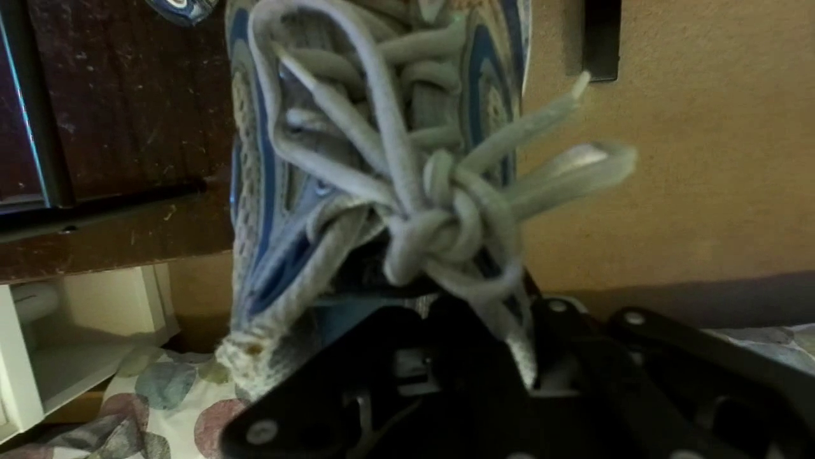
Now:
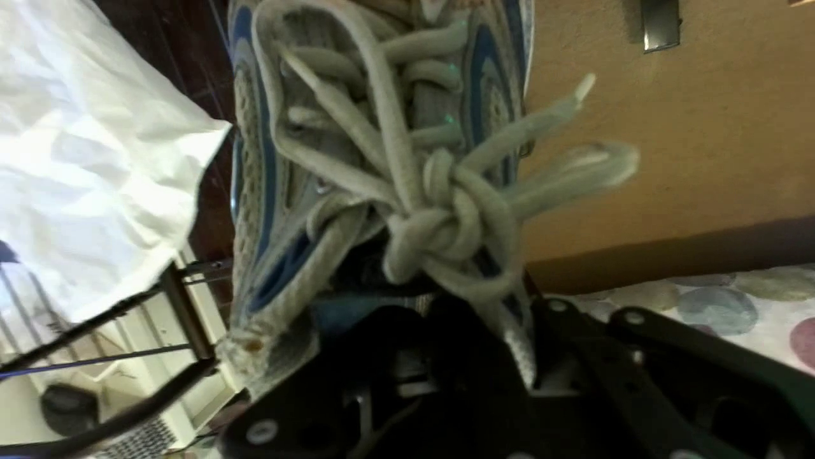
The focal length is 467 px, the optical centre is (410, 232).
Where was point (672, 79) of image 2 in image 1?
[604, 119]
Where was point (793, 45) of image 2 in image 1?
[719, 105]
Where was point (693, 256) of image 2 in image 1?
[606, 311]
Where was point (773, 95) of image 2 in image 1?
[697, 152]
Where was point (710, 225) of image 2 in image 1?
[626, 280]
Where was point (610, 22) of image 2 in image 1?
[548, 49]
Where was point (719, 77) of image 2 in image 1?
[649, 125]
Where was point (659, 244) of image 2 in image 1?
[573, 294]
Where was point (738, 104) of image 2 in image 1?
[664, 155]
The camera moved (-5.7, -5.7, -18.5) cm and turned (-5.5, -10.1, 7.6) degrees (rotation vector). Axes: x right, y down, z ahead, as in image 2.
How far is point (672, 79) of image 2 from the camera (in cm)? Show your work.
In image 1: (604, 119)
Lens distortion: small
With the camera's turn undone = (604, 119) rotated by (5.5, 10.1, -7.6) degrees = (695, 23)
Parallax in y = 23 - 79 = -56 px
Pixels from centre = 23 - 232 = -209 px
Depth = (focal length · move down - pixels from centre · move ahead) / parallax = (467 · (-5.7) - (-209) · (-18.5)) / (-56) = (-2661.9 - 3866.5) / (-56) = -6528.4 / (-56) = 116.6 cm
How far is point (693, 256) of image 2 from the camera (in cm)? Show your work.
In image 1: (606, 311)
Lens distortion: small
With the camera's turn undone = (606, 311) rotated by (5.5, 10.1, -7.6) degrees = (716, 236)
Parallax in x = 716 - 693 = 23 px
Pixels from centre = 716 - 410 = 306 px
Depth = (focal length · move right - pixels from centre · move ahead) / parallax = (467 · (-5.7) - 306 · (-18.5)) / 23 = (-2661.9 - (-5661)) / 23 = 2999.1 / 23 = 130.4 cm
